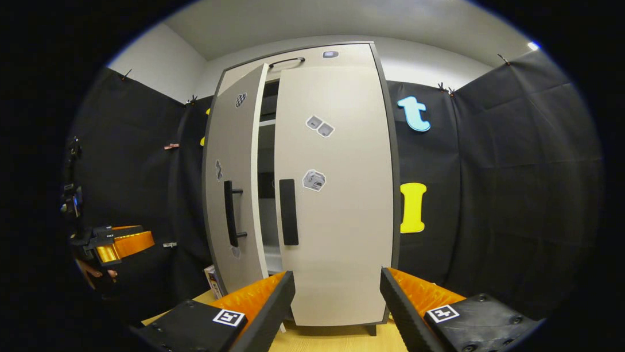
Identify whichever of pixel column 377, row 227 and pixel column 407, row 254 lies farther from the camera.
pixel column 407, row 254
Tell me how far into the scene pixel column 468, row 289 sits, measured from the camera. Give it in mm.
530
Give me the direct distance from pixel column 468, row 289 to pixel column 449, row 177. Give it in mm.
778
In this image, is pixel column 449, row 177 over 400 mm away from the camera?
yes
